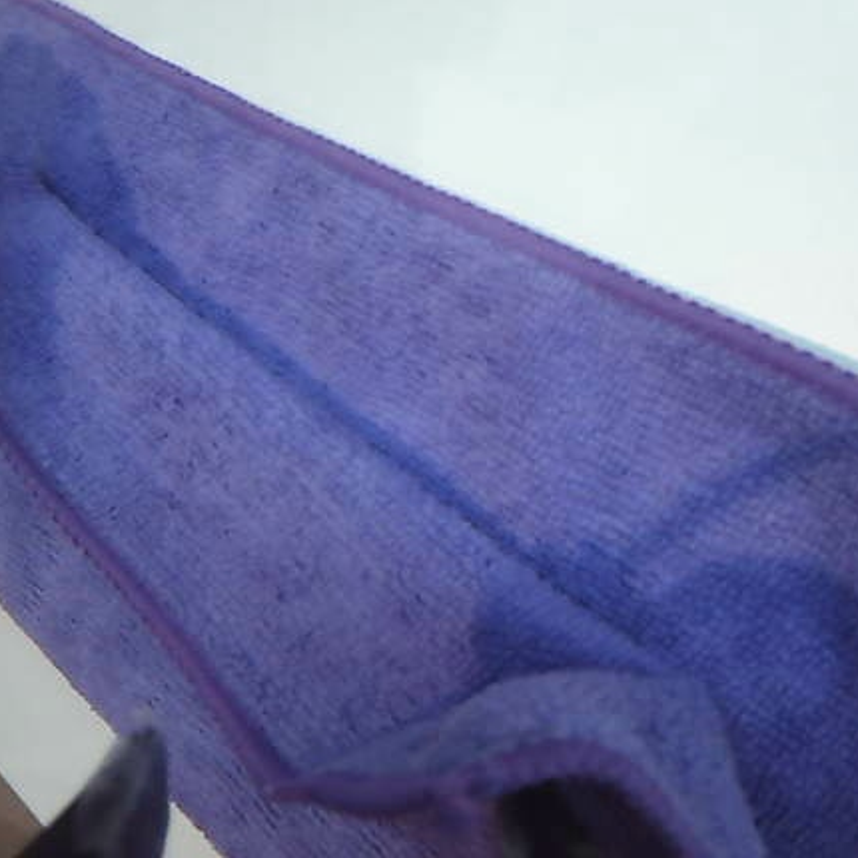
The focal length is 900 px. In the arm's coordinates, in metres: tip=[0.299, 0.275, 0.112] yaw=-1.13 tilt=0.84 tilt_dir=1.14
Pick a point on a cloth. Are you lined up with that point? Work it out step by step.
Cloth: pixel (429, 501)
Going straight down, the gripper lands at: (595, 629)
Offset right in the image ≈ -0.032 m
Offset up in the image ≈ 0.018 m
Image right, in the arm's axes = (cos(yaw), sin(yaw)) = (cos(-1.13), sin(-1.13)) = (0.427, -0.904)
Image up, in the arm's axes = (-sin(yaw), cos(yaw)) = (0.904, 0.427)
Move = offset right × image right + offset up × image up = -0.032 × (0.427, -0.904) + 0.018 × (0.904, 0.427) = (0.003, 0.037) m
New position = tip + move = (0.299, 0.275) + (0.003, 0.037) = (0.302, 0.312) m
Length of the move = √(0.003² + 0.037²) = 0.037 m
Lined up (within 0.02 m)? 0.037 ≥ 0.02, so no
